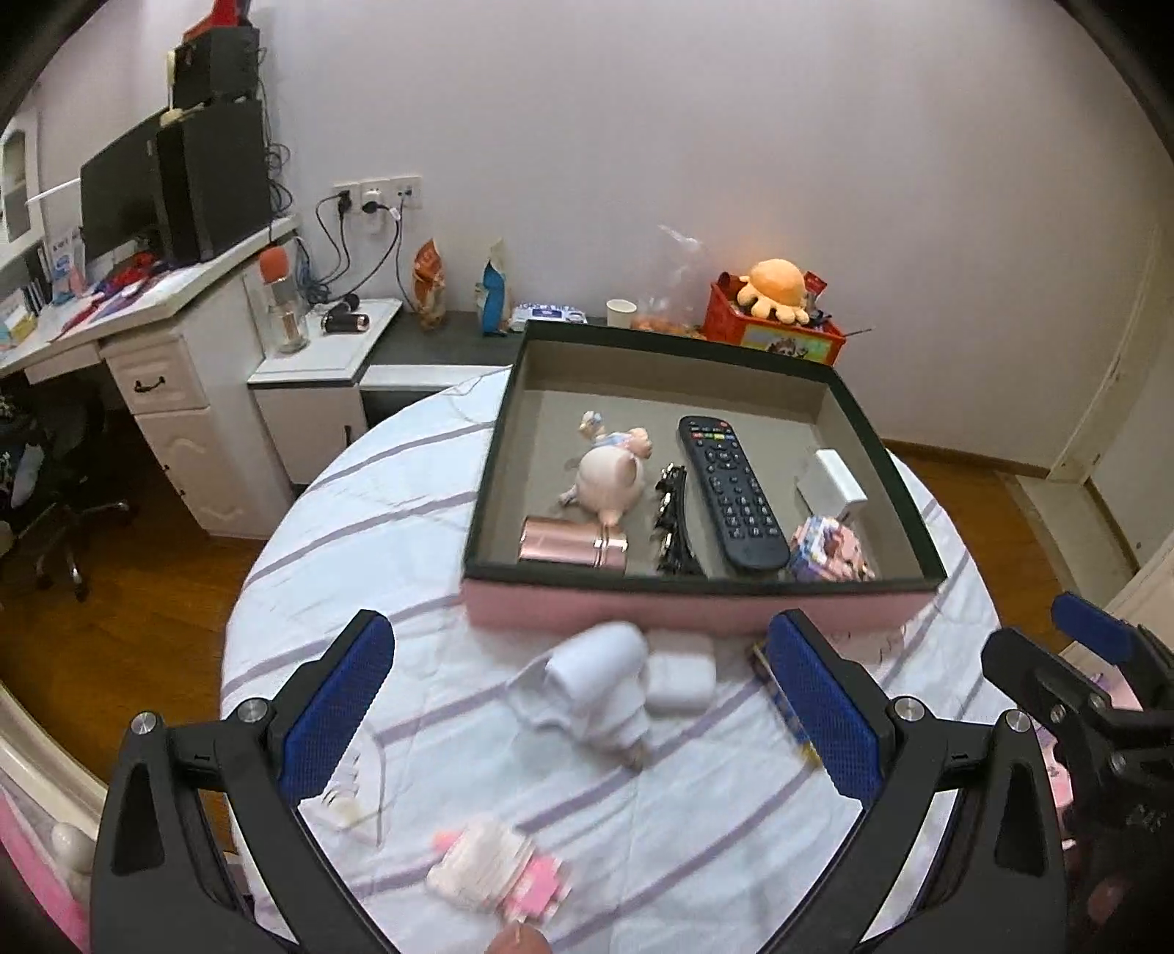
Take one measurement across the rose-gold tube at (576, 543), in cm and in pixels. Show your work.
Real size ~ 5.2 cm
Endpoints: (521, 537), (626, 549)
Size in pixels = sqrt((626 - 521)**2 + (549 - 537)**2) = 106 px
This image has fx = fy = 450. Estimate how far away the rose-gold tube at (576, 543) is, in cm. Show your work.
Distance = focal length * real size / size in pixels = 450 * 5.2 / 106 = 22.1 cm
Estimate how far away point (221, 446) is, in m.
0.78
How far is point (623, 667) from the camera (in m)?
0.18
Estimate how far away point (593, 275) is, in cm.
109.5
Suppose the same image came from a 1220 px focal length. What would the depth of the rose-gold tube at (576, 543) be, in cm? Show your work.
Distance = focal length * real size / size in pixels = 1220 * 5.2 / 106 = 59.8 cm
